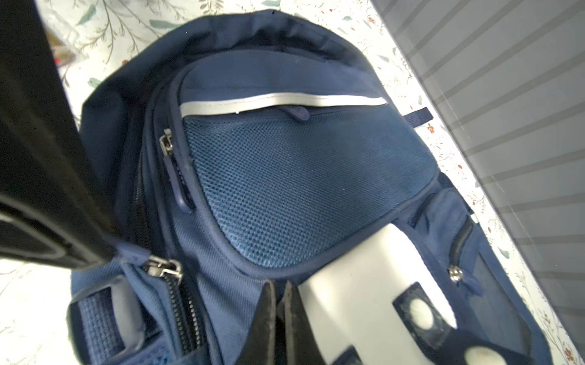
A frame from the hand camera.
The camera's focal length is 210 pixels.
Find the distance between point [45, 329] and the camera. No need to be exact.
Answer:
14 cm
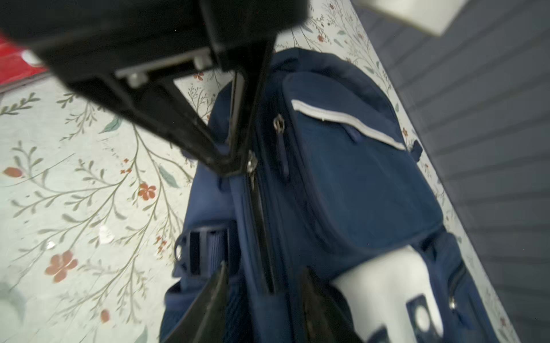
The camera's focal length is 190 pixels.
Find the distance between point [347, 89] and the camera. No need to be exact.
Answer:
22 cm
